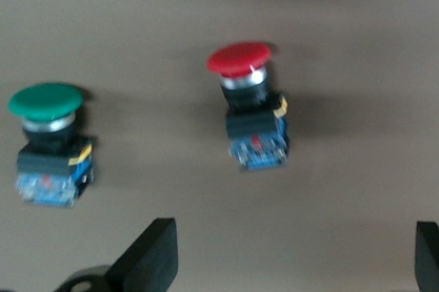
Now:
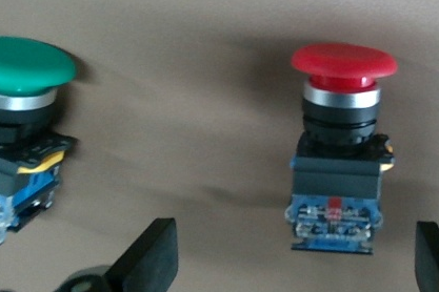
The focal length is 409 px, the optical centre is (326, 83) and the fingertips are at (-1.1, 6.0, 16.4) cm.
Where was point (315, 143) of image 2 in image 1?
[235, 109]
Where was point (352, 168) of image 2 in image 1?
[259, 119]
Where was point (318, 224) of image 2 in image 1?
[250, 155]
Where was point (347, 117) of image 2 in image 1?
[247, 92]
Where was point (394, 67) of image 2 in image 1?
[267, 53]
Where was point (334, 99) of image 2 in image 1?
[237, 83]
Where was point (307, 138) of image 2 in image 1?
[232, 107]
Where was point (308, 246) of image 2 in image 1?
[249, 169]
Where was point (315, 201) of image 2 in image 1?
[244, 142]
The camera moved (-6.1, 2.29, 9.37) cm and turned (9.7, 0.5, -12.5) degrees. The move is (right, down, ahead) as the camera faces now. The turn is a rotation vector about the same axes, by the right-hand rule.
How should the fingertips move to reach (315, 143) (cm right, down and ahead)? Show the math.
Match in image 1: (235, 109)
Lens distortion: small
Corrected for the turn = (235, 109) rotated by (-9.7, -0.5, 12.5) degrees = (218, 158)
Disparity in x = 218 − 315 = -97 px
Pixels from centre = 218 − 326 = -108 px
Depth = (focal length × move right − pixels from centre × move ahead) ÷ disparity = (409 × (-6.1) − (-108) × 9.37) ÷ (-97) = (-2494.9 − (-1011.96)) ÷ (-97) = -1482.94 ÷ (-97) = 15.3 cm
Right of the camera = (x − centre x) × depth ÷ focal length = (315 − 326) × 15.3 ÷ 409 = -0.4 cm
Down from the camera = (y − centre y) × depth ÷ focal length = (143 − 83) × 15.3 ÷ 409 = 2.2 cm
Offset = (right, down, depth) − fingertips = (-0.4, 2.2, 15.3) − (-1.1, 6.0, 16.4) = (0.7, -3.8, -1.1) cm
Between the fingers? no
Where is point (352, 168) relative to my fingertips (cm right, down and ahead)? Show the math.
Match in image 1: (259, 119)
Lens distortion: small
Corrected for the turn = (259, 119) rotated by (-9.7, -0.5, 12.5) degrees = (239, 174)
Disparity in x = 239 − 352 = -113 px
Pixels from centre = 239 − 326 = -87 px
Depth = (focal length × move right − pixels from centre × move ahead) ÷ disparity = (409 × (-6.1) − (-87) × 9.37) ÷ (-113) = (-2494.9 − (-815.19)) ÷ (-113) = -1679.71 ÷ (-113) = 14.9 cm
Right of the camera = (x − centre x) × depth ÷ focal length = (352 − 326) × 14.9 ÷ 409 = 0.9 cm
Down from the camera = (y − centre y) × depth ÷ focal length = (168 − 83) × 14.9 ÷ 409 = 3.1 cm
Offset = (right, down, depth) − fingertips = (0.9, 3.1, 14.9) − (-1.1, 6.0, 16.4) = (2.0, -2.9, -1.5) cm
Between the fingers? no
